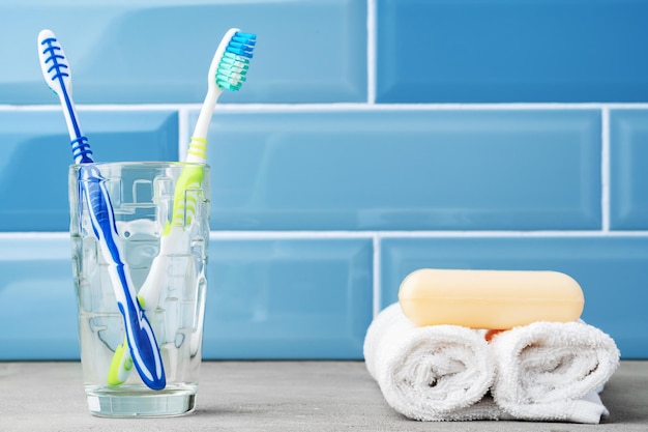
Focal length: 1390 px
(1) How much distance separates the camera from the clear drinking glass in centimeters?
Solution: 67.8 cm.
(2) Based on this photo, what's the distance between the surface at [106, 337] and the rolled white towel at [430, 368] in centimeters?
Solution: 15.9 cm.
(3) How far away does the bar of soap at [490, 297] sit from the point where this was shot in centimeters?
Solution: 70.3 cm.
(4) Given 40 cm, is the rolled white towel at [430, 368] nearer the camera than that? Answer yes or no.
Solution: No.
